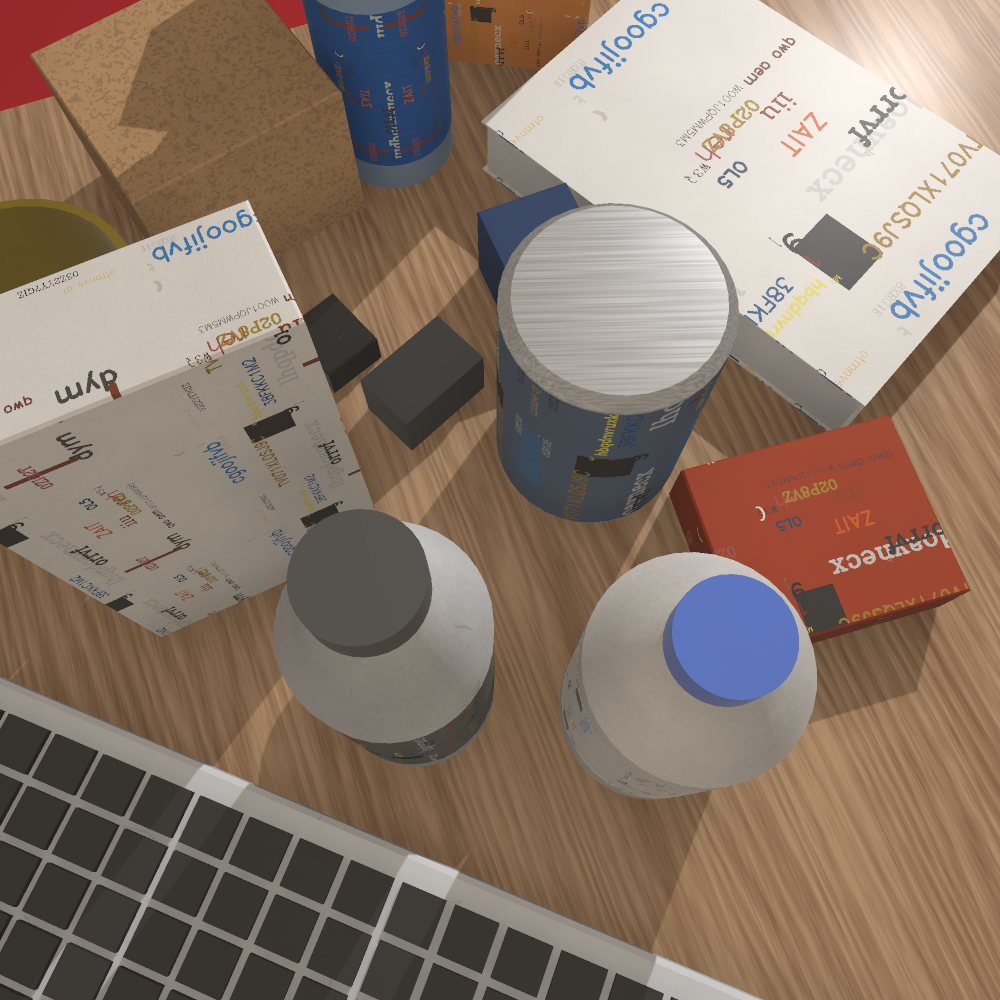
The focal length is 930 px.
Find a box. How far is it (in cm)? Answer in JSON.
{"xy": [168, 424], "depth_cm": 22.5}
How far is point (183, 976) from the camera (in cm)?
30.0
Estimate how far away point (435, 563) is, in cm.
22.5
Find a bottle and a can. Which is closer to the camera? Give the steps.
Bottle: pixel (388, 636), depth: about 19.2 cm
Can: pixel (607, 356), depth: about 27.2 cm
Comparison: 19.2 < 27.2
Answer: bottle
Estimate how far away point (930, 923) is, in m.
0.322
